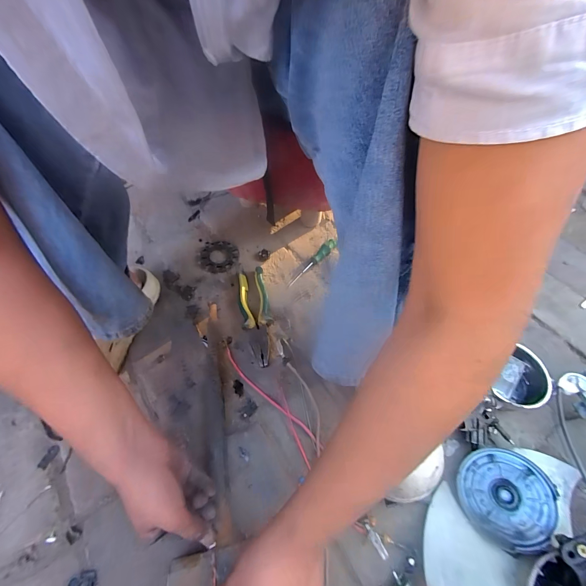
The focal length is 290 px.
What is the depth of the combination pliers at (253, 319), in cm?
50.9
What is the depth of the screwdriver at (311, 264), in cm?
58.2
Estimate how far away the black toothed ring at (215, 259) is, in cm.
59.3
